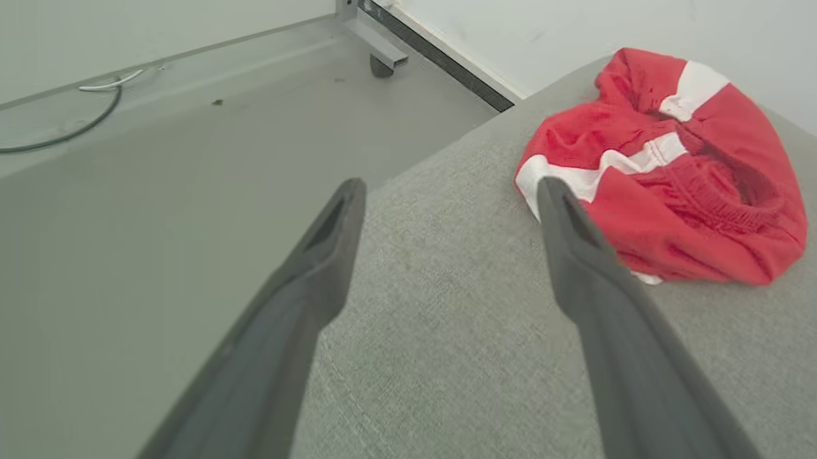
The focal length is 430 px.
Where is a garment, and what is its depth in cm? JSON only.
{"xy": [664, 154], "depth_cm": 25.6}
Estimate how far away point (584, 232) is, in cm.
8.9
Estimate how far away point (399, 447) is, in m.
0.20
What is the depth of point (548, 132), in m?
0.28
